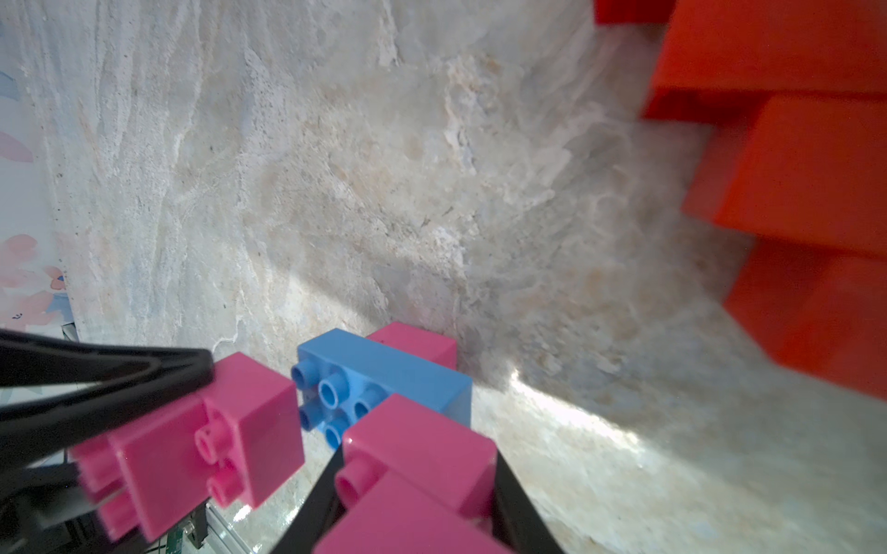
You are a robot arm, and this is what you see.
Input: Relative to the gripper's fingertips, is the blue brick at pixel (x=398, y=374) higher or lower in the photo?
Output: higher
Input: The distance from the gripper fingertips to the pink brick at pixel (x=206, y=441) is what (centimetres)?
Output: 6.1 cm
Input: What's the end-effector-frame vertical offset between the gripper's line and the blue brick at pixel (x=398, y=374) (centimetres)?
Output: up: 1.9 cm
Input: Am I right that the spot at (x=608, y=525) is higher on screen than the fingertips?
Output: no
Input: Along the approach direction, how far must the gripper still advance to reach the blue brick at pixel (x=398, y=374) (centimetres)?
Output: 1.2 cm
